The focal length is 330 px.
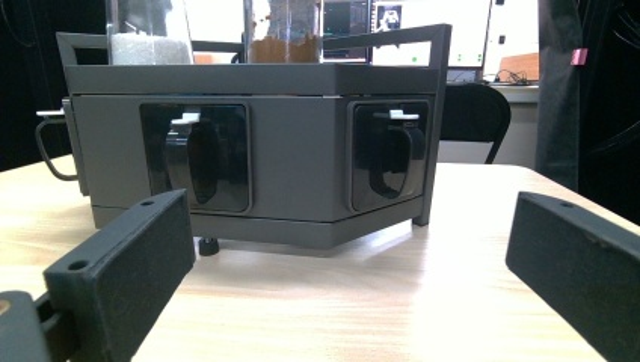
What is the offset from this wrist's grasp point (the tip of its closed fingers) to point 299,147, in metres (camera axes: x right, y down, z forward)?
(-0.019, -0.025, 0.064)

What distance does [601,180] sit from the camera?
1.207 metres

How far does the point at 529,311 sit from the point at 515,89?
168.2 cm

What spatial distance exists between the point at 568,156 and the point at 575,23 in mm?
467

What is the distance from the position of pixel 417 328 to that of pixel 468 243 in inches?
3.94

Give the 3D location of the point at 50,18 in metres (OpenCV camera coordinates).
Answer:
(-1.090, -0.660, 1.327)

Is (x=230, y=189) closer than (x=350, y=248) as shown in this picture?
Yes

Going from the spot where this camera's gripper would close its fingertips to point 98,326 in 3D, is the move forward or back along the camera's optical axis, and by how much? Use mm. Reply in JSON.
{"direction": "back", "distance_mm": 56}

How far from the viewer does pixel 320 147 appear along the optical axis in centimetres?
17.4

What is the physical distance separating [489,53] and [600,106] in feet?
2.768

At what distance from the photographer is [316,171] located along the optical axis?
0.585 feet

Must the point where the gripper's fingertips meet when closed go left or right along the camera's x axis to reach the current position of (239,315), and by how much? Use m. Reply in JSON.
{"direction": "left", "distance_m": 0.046}

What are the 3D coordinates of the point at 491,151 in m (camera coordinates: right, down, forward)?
(0.510, -0.087, 0.969)

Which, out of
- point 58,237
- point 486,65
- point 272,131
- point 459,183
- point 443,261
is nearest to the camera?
point 272,131

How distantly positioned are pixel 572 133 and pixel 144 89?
1455 millimetres

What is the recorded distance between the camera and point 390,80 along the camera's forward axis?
0.188 m

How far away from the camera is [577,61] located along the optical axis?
1155 mm

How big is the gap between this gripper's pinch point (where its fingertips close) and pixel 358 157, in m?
0.073

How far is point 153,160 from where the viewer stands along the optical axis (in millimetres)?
197

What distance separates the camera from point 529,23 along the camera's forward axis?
187.9 centimetres

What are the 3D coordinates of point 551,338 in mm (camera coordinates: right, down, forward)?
(99, 67, 139)

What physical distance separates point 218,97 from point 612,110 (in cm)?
148.0

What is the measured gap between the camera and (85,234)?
0.297 m

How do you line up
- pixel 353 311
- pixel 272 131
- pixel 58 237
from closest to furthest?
pixel 353 311
pixel 272 131
pixel 58 237

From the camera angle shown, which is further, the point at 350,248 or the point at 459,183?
the point at 459,183

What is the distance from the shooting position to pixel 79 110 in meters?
0.202

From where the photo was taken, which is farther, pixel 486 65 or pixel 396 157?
pixel 486 65
